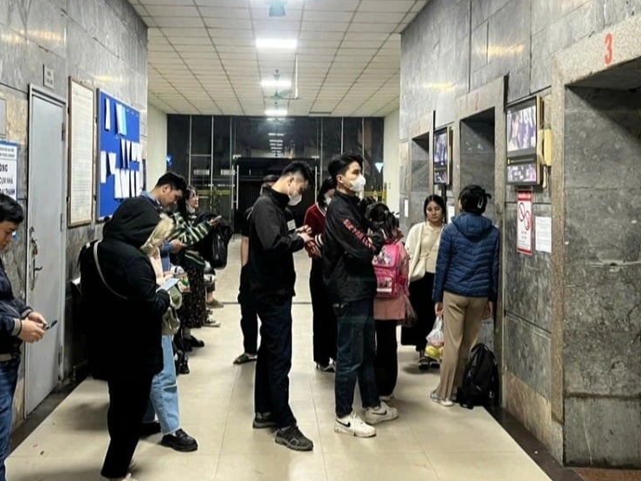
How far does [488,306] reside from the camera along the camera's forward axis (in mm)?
4365

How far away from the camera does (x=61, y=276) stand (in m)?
4.63

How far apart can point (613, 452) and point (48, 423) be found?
321 cm

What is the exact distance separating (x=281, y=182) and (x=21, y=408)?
2.07 metres

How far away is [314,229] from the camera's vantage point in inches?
194

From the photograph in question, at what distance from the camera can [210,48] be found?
8.80 meters

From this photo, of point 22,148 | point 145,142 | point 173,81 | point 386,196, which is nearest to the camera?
point 22,148

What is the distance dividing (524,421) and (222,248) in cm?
316

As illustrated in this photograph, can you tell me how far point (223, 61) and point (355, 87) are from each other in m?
3.15

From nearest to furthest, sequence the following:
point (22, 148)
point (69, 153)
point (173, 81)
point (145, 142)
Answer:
point (22, 148)
point (69, 153)
point (145, 142)
point (173, 81)

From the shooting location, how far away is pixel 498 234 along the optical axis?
172 inches

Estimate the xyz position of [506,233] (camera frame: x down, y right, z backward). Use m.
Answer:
(-0.04, 1.20, -4.32)

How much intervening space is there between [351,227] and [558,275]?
1.12 m

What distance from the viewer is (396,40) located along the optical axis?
8.21 meters

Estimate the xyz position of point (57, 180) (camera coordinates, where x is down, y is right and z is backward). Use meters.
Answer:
(-0.40, -1.78, -4.50)

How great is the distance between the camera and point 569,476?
3.34 metres

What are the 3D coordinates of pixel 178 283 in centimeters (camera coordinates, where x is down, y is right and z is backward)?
(22, -71, -333)

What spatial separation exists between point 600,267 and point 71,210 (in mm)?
3521

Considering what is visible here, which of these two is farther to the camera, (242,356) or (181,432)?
(242,356)

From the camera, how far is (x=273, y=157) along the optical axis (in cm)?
1732

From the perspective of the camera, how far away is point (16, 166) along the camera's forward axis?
3768 mm

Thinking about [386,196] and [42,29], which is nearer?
[42,29]
